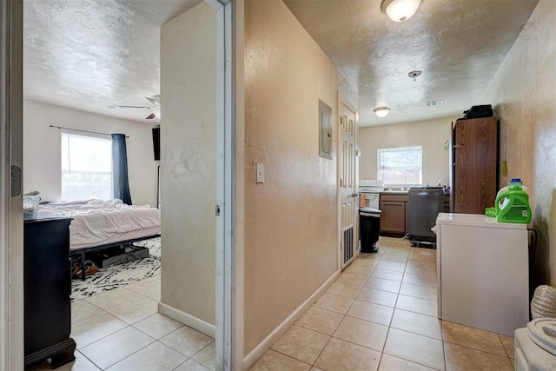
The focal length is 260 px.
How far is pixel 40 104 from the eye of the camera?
185 inches

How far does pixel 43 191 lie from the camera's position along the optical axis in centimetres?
468

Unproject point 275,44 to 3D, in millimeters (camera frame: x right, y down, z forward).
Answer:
(-15, -997, 1844)

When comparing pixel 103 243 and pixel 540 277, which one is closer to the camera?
pixel 540 277

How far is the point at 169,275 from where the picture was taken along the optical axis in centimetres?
217

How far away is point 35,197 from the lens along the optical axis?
1.66m

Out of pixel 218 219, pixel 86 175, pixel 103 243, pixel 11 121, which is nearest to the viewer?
pixel 11 121

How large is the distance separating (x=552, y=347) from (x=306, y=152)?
1.76m

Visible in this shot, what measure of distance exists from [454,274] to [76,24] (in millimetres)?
3864

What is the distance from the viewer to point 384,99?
421 cm

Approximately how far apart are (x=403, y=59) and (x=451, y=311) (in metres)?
2.52

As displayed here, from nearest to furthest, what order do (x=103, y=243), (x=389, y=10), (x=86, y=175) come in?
(x=389, y=10) → (x=103, y=243) → (x=86, y=175)

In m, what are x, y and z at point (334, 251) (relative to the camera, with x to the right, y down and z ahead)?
(0.65, 0.76, 2.98)

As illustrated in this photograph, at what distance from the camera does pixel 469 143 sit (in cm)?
321

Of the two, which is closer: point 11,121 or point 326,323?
point 11,121

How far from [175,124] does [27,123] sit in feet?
14.1

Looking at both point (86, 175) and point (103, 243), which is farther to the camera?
point (86, 175)

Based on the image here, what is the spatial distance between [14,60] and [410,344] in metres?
2.44

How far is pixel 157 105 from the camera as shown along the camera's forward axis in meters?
3.53

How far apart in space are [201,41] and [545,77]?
2525 mm

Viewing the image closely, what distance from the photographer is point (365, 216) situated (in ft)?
13.5

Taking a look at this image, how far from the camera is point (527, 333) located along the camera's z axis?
1.19m

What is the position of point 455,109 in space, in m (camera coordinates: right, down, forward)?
(3.32, -1.41, 4.86)
